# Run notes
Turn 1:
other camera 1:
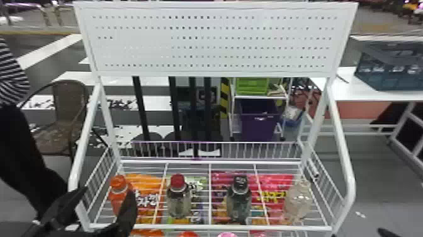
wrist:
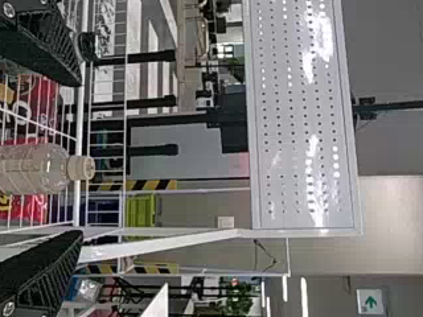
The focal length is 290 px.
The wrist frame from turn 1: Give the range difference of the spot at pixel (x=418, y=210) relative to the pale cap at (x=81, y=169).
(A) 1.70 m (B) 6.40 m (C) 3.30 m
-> A
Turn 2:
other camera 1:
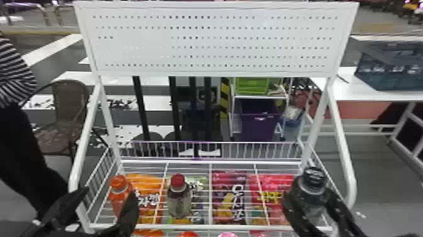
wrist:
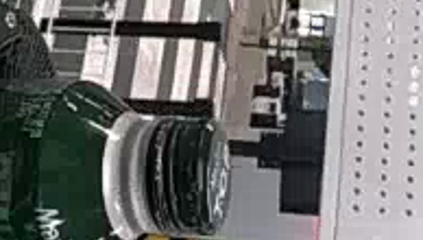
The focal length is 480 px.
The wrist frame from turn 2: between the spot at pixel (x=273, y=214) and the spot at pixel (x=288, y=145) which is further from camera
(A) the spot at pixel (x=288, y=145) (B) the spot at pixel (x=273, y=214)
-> B
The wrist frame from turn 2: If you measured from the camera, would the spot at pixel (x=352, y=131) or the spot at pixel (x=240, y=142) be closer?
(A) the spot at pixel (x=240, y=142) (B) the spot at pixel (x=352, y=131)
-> B
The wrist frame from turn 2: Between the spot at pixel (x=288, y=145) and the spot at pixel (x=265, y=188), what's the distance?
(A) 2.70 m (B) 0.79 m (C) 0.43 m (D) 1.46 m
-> B
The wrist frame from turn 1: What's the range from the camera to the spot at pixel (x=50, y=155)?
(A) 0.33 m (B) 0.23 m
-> A
